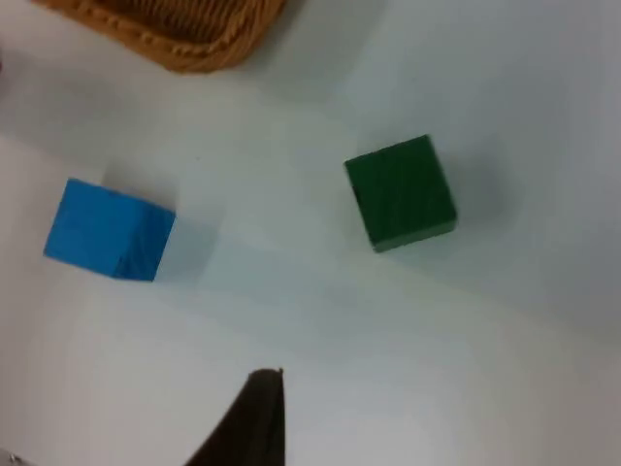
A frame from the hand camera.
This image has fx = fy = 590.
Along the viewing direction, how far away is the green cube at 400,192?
31.5 centimeters or so.

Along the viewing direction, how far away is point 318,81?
38.1 centimeters or so.

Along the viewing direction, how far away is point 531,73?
35.9 centimeters or so.

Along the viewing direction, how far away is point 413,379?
34.9 centimeters or so.

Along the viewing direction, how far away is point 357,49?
37.9 centimeters or so.

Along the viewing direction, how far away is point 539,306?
34.2 centimeters or so.

